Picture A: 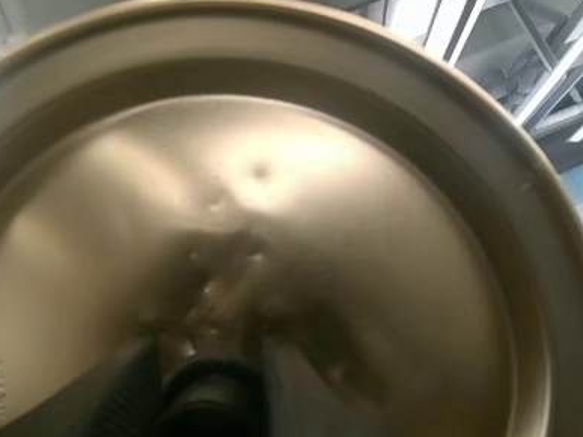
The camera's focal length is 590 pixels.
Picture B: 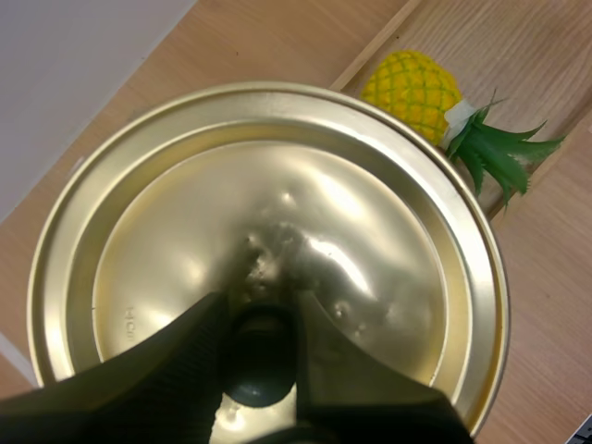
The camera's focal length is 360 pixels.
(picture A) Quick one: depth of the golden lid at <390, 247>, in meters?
Looks like 0.138 meters.

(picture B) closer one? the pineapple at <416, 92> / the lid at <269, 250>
the lid

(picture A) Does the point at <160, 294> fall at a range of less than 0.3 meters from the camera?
yes

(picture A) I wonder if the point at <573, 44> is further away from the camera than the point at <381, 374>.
yes

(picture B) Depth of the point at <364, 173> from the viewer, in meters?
Close to 0.135 meters.

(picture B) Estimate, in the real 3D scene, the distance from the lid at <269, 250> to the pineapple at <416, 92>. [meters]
It comes to 0.153 meters.

